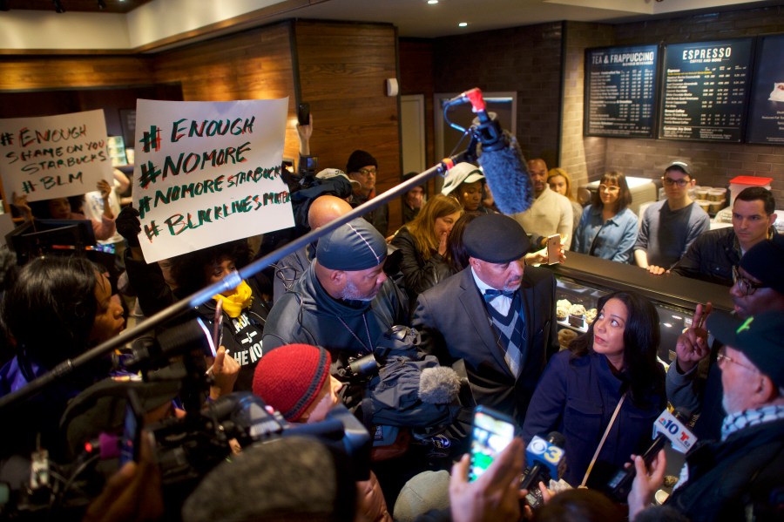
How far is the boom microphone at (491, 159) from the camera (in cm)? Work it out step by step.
Edge pixels: (457, 95), (528, 208)
True span across the view ≈ 32.0 cm
Apparent span = √((528 - 457)² + (208 - 95)²) = 133 px
Focal length ≈ 490 px
Distance = focal length · true span / apparent span = 490 · 32.0 / 133 = 117.9 cm
